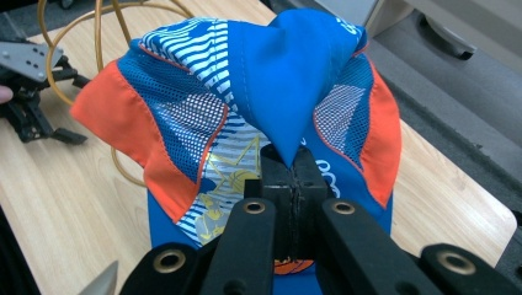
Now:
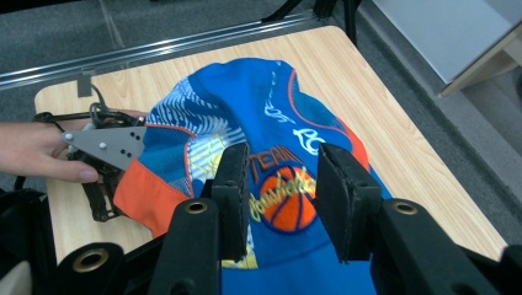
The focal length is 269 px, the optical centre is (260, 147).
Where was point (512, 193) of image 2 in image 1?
[430, 111]
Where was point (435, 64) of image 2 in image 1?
[345, 18]
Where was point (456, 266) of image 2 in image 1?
on the gripper
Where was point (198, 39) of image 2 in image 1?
hidden
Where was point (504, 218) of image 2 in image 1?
[428, 133]
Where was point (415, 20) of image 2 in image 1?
out of view
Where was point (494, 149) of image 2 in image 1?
[409, 80]
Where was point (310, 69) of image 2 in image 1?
[210, 13]
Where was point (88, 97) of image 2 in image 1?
out of view
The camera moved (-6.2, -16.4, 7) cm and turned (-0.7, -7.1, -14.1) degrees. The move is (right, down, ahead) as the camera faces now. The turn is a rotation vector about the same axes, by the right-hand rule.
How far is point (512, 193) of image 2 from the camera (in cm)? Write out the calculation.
In image 1: (430, 111)
Lens distortion: small
With the camera's turn undone = (430, 111) rotated by (0.7, 7.1, 14.1) degrees = (485, 155)
Disparity in y = 155 - 193 = -38 px
Pixels from centre = 155 - 147 = 8 px
Depth = (focal length * move down - pixels from centre * move ahead) / disparity = (269 * (-16.4) - 8 * 7) / (-38) = (-4411.6 - 56) / (-38) = -4467.6 / (-38) = 117.6 cm
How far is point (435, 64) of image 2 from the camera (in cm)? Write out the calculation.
In image 1: (345, 18)
Lens distortion: small
With the camera's turn undone = (345, 18) rotated by (0.7, 7.1, 14.1) degrees = (416, 37)
Disparity in y = 37 - 64 = -27 px
Pixels from centre = 37 - 147 = -110 px
Depth = (focal length * move down - pixels from centre * move ahead) / disparity = (269 * (-16.4) - (-110) * 7) / (-27) = (-4411.6 - (-770)) / (-27) = -3641.6 / (-27) = 134.9 cm
